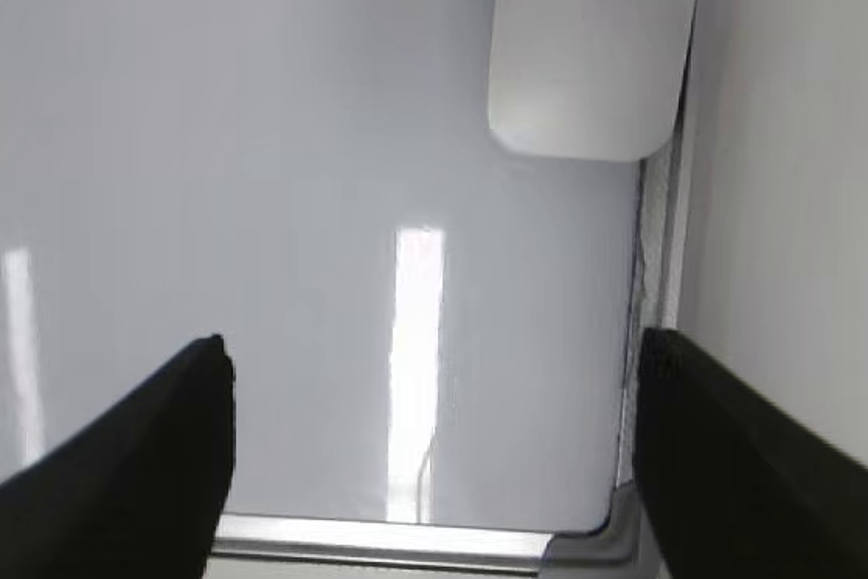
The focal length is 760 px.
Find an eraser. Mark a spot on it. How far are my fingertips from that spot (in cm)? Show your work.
Where the fingertips would meet: at (431, 384), depth ≈ 12.1 cm
Eraser: at (598, 14), depth ≈ 23.8 cm
Forward = object depth − fingertip depth = 23.8 − 12.1 = 11.7 cm
Right of the fingertips ≈ 5.1 cm
Down from the fingertips ≈ -9.1 cm
Straight-line distance = √(forward² + right² + down²) = √(11.7² + 5.1² + (-9.1)²) = 15.7 cm
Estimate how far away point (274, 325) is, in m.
0.302
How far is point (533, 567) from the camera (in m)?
0.304
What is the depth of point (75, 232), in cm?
30.1
